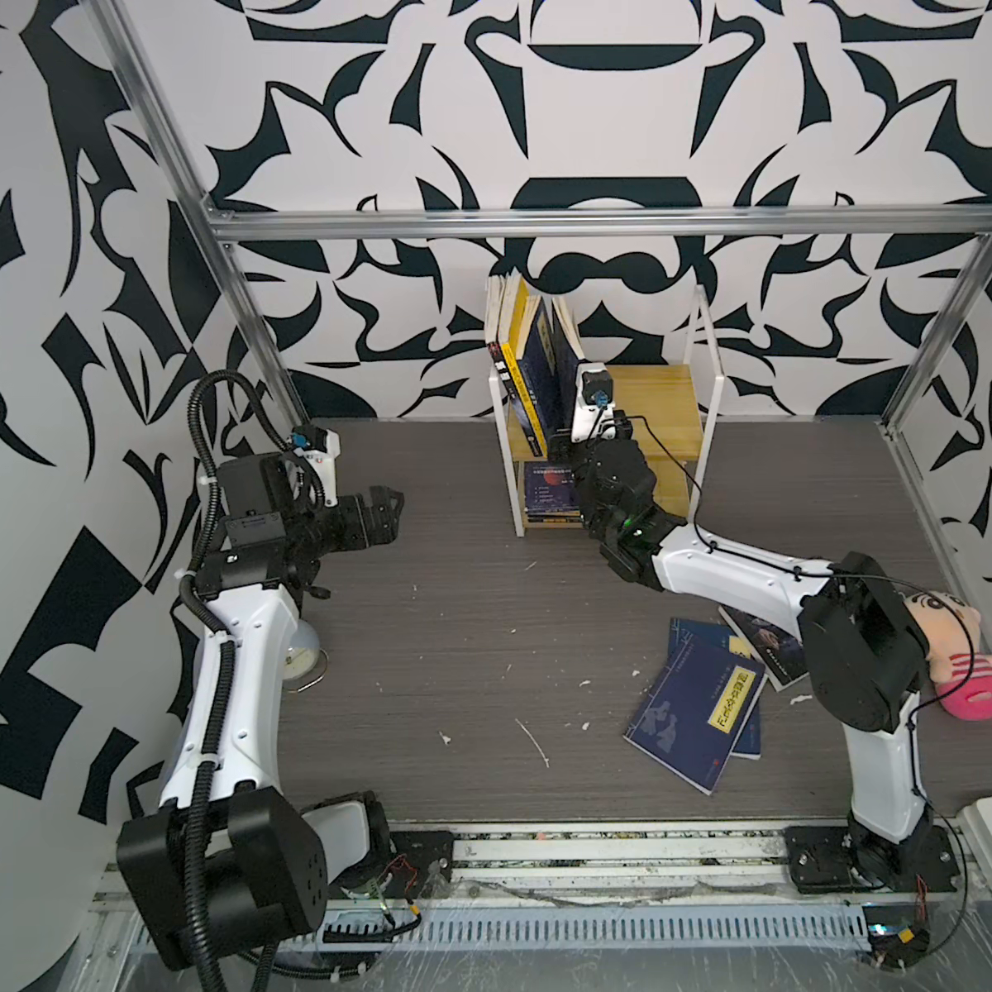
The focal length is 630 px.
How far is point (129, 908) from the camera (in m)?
0.726
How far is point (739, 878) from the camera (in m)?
0.748
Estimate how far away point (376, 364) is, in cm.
117.7
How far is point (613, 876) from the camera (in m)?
0.747
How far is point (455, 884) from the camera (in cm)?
73.7
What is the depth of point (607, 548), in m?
0.684
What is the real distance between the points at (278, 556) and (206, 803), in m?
0.210
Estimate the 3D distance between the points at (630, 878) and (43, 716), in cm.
69.5
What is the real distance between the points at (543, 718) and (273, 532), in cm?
46.1
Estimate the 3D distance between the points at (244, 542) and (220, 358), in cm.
58.1
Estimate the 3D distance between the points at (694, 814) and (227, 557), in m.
0.630
